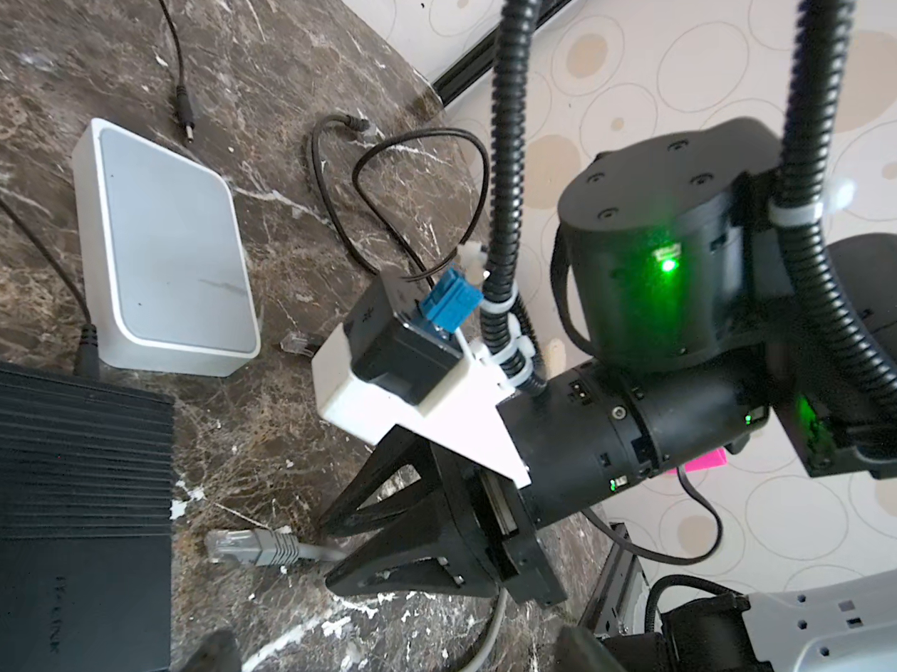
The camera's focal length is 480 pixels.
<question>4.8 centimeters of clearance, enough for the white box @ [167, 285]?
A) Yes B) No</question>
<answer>B</answer>
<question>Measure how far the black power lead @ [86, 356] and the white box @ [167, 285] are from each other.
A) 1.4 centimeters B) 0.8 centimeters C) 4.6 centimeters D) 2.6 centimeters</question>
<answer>C</answer>
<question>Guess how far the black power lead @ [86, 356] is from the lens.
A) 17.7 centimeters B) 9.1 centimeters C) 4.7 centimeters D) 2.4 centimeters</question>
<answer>A</answer>
